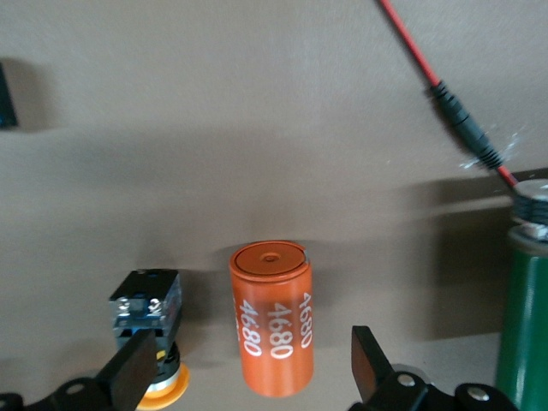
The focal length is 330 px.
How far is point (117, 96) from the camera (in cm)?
17.3
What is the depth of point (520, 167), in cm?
19.3
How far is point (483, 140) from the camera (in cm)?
18.2
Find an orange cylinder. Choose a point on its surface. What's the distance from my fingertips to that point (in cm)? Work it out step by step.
Where the fingertips would meet: at (255, 334), depth ≈ 16.4 cm
Orange cylinder: at (271, 271), depth ≈ 17.3 cm
Ahead = object depth - fingertip depth = 17.3 - 16.4 = 0.9 cm
Right of the fingertips ≈ 0.7 cm
Down from the fingertips ≈ -3.0 cm
Straight-line distance = sqrt(ahead^2 + right^2 + down^2) = sqrt(0.9^2 + 0.7^2 + (-3.0)^2) = 3.2 cm
